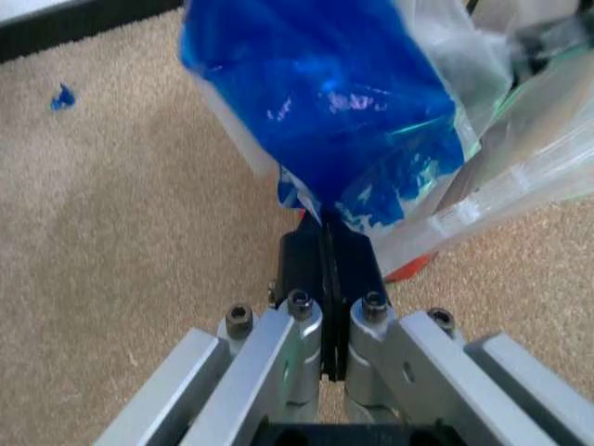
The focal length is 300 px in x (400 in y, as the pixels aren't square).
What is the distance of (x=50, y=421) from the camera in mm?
334

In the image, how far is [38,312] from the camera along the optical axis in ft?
1.239

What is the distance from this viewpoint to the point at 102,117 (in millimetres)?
462

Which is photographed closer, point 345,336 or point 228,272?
point 345,336

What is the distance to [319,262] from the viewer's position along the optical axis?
0.371 ft

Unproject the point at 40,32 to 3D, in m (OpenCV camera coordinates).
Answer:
(-0.430, -0.244, 0.502)

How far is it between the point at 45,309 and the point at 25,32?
373 mm

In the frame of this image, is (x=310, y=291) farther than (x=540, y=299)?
No

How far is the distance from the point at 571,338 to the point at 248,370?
0.366 m

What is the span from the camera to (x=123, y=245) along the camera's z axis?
390 millimetres

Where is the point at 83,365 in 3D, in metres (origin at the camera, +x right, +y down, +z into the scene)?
(-0.248, 0.122, 0.349)

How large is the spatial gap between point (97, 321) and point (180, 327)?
108 millimetres

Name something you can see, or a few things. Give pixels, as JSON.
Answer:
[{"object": "garbage bag", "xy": [324, 103]}]

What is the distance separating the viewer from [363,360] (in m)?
0.093

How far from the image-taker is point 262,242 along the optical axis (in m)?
0.364

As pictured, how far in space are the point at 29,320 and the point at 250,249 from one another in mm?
290

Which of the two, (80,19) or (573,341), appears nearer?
(573,341)

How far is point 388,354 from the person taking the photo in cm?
8.4
